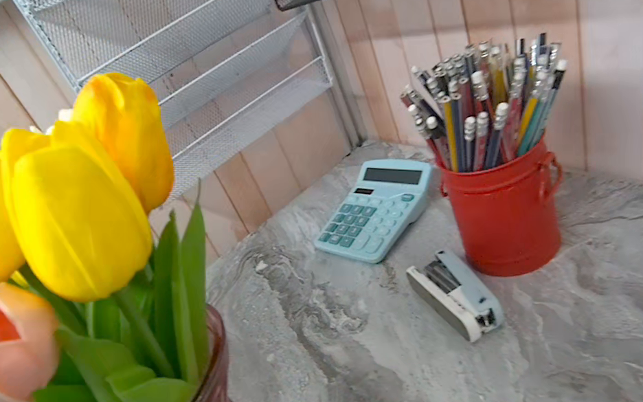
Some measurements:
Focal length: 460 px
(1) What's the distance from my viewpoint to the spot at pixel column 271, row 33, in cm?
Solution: 71.2 cm.
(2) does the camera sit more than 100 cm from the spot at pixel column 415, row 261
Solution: no
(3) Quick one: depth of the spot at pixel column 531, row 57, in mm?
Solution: 410 mm or so.
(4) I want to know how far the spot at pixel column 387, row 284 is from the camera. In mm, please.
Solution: Somewhere near 517 mm.
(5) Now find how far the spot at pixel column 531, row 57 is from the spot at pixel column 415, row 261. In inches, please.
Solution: I'd say 8.8 in.
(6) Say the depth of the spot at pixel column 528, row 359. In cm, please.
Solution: I'd say 37.0 cm.
